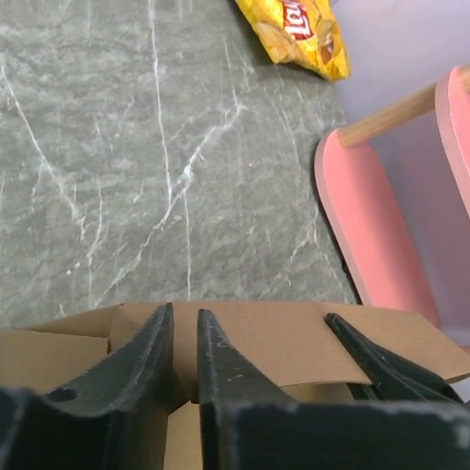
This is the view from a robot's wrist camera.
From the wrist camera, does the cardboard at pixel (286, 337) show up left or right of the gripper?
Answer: Easy: right.
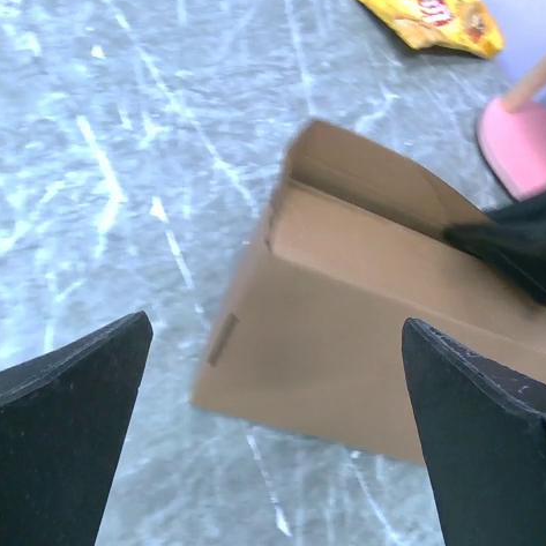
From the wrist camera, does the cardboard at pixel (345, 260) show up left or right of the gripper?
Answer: Easy: right.
